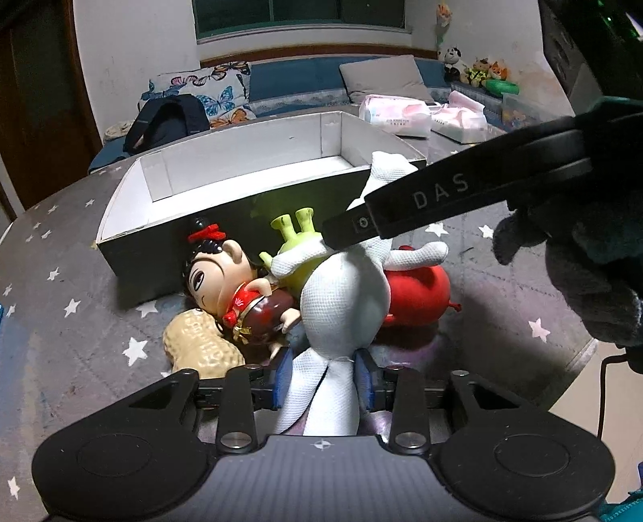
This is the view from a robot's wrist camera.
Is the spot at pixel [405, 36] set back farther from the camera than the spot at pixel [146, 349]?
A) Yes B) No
A) Yes

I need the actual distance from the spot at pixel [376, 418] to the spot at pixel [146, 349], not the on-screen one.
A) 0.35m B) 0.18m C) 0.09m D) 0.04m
B) 0.18m

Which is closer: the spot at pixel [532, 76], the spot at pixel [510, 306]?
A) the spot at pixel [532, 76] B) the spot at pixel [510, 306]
B) the spot at pixel [510, 306]

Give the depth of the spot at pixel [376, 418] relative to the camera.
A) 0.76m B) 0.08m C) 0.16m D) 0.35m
C) 0.16m

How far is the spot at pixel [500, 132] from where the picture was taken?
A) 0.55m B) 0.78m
A) 0.55m

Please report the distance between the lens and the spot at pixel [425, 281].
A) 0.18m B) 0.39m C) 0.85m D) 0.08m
A) 0.18m

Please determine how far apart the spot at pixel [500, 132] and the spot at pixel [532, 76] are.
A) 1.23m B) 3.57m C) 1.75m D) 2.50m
C) 1.75m

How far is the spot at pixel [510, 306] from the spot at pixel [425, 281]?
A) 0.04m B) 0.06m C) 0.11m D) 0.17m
C) 0.11m

